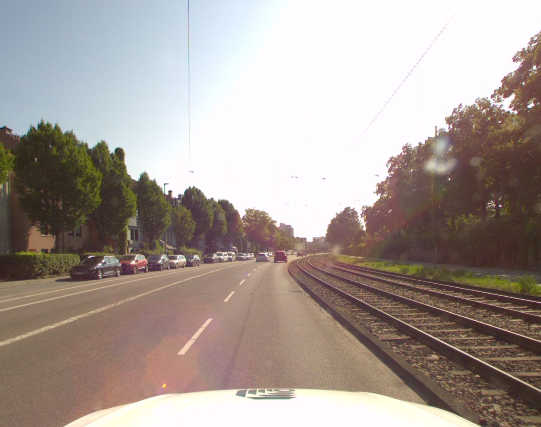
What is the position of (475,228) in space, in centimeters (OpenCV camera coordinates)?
(1446, 113, 2598)

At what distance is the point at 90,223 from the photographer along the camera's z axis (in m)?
37.3

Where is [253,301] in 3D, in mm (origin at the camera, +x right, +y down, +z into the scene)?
(-527, 2675, 10766)

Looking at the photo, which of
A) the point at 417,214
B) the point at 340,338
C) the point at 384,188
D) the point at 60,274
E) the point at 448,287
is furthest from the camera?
the point at 384,188

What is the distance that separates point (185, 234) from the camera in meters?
53.9

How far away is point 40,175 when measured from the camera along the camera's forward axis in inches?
952

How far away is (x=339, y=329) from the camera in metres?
6.95

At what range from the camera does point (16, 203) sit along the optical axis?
97.2 ft

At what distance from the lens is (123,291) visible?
559 inches

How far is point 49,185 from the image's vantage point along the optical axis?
24479 mm

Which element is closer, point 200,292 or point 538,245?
point 200,292

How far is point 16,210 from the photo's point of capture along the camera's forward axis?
29590 millimetres

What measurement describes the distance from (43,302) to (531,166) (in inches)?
1095

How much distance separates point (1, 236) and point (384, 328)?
100 ft

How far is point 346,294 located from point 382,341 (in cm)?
675

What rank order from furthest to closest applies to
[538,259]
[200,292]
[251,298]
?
[538,259], [200,292], [251,298]

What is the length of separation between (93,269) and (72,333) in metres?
17.0

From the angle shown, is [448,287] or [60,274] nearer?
[448,287]

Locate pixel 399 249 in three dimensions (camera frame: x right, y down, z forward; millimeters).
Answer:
(16786, 4868, 47626)

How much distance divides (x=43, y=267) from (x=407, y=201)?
3930 cm

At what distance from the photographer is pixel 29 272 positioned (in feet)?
70.6

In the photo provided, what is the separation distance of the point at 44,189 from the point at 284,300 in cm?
2093

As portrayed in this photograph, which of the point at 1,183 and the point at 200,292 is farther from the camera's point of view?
the point at 1,183
